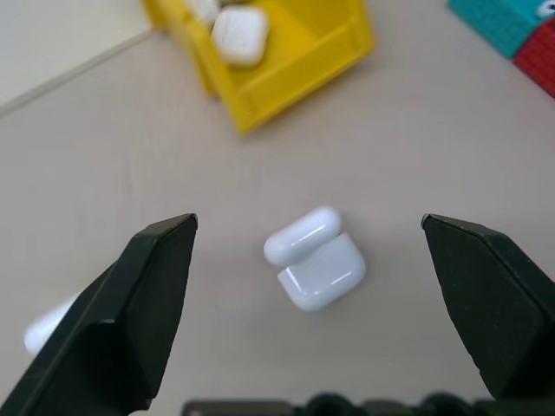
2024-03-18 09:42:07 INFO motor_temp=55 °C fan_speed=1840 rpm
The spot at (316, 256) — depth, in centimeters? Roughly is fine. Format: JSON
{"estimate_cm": 19}

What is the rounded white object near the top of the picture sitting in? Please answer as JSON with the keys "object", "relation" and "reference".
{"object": "rounded white object", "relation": "in", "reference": "yellow container"}

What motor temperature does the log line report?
55 °C

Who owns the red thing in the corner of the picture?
I can't tell who owns it from a photo.

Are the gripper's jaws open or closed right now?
The gripper is open, with its two black jaws well apart.

